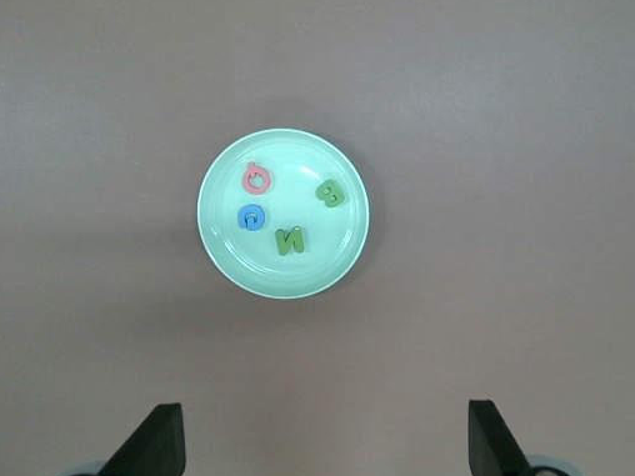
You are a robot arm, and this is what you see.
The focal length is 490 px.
> does the green plate at (293, 164) fall within 9 inches of gripper tips
Yes or no?
no
